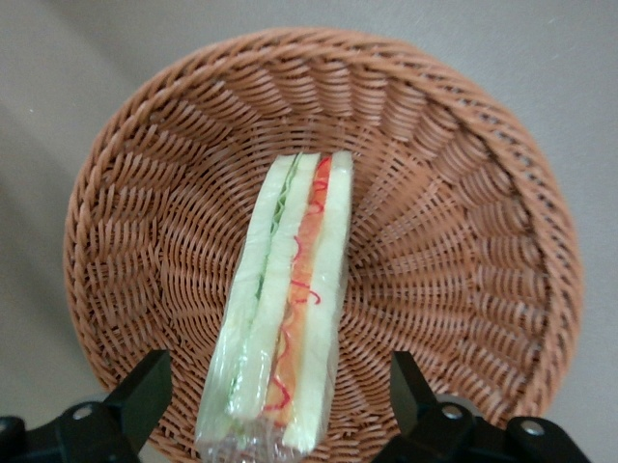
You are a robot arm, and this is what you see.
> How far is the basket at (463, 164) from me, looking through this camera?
Approximately 20.2 cm.
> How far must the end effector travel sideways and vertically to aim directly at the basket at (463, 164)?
9.5 cm right; 8.4 cm up.
